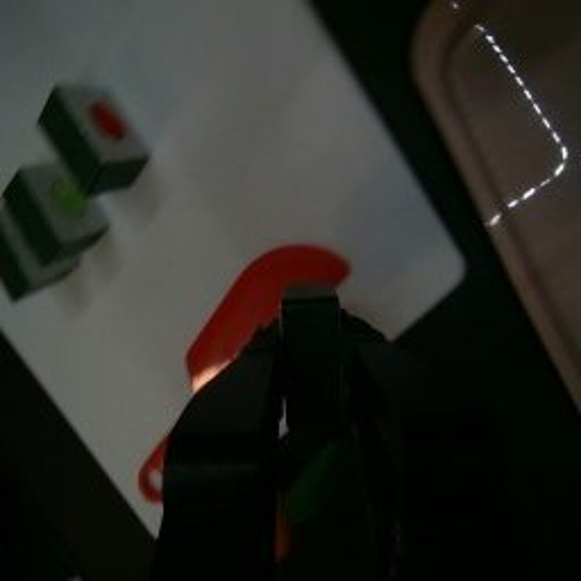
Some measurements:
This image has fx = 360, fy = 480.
**Question:** Estimate the distance that separates pixel (439,78) and pixel (393,112). Answer in cm.
**Answer:** 2.2 cm

**Question:** what's the real distance pixel (307,466) to pixel (436,366)
Answer in cm.
**Answer:** 8.9 cm

**Question:** What depth does the camera see pixel (232,377) at? Answer in cm.
**Answer:** 9.6 cm

**Question:** Say which is more distant from the camera: pixel (393,112) or pixel (41,373).
**Answer:** pixel (41,373)

**Question:** Please report the distance between the lens and pixel (436,366). Answer in cm.
**Answer:** 19.2 cm

